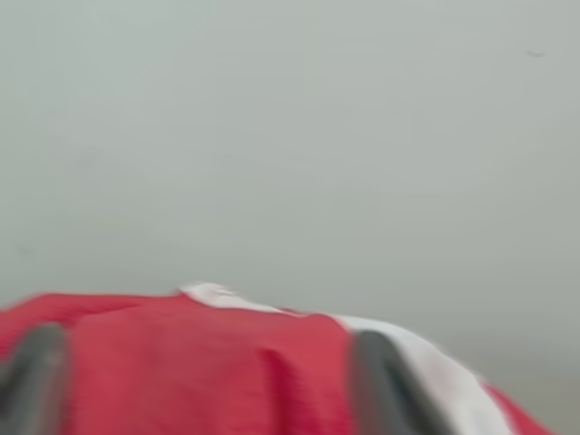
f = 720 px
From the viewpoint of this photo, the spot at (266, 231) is 0.669 meters away.
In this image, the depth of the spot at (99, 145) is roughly 0.575 meters.
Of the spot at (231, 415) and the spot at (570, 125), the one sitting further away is the spot at (570, 125).
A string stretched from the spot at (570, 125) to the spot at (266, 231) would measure 0.317 meters.
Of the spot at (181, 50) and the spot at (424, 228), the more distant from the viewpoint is the spot at (424, 228).
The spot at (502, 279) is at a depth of 0.802 meters.
